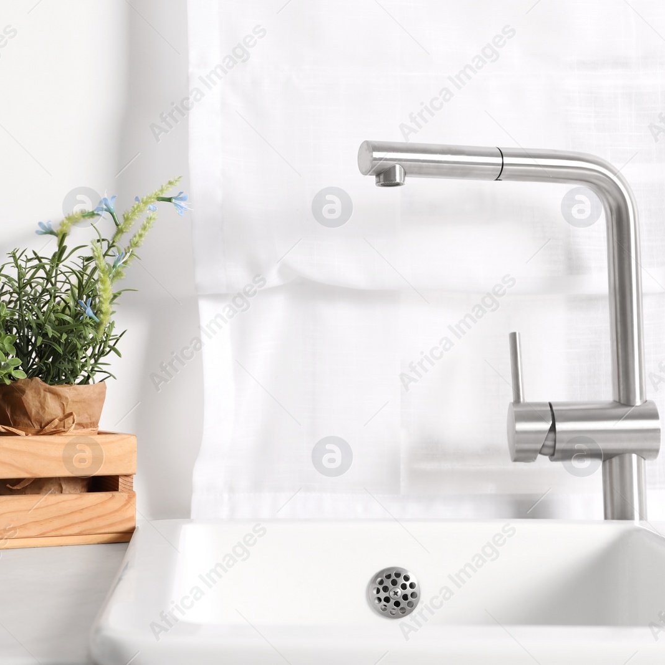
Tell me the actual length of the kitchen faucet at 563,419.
0.332 meters.

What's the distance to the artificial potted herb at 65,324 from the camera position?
0.778 meters.

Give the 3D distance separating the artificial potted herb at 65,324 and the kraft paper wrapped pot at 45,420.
0.080 meters.

